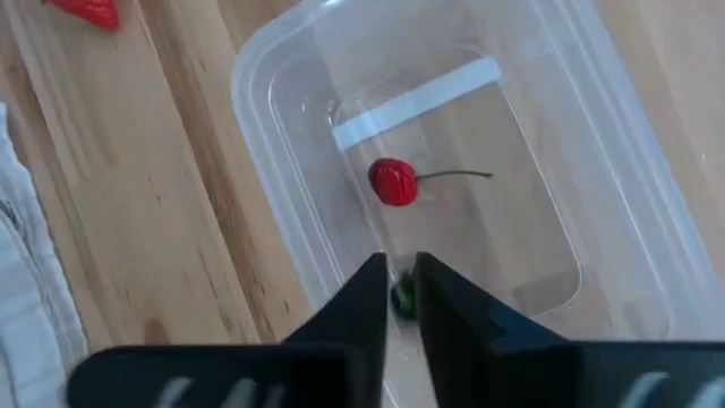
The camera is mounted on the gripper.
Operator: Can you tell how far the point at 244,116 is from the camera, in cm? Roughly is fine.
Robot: About 14 cm from the camera.
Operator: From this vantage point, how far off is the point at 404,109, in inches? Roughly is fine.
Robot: Roughly 7 in.
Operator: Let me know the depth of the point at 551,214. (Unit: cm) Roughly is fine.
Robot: That's 17 cm.
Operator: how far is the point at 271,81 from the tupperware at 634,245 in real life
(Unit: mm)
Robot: Estimated: 171 mm.
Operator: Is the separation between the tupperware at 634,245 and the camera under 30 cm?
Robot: yes
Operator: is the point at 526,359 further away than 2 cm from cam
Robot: yes
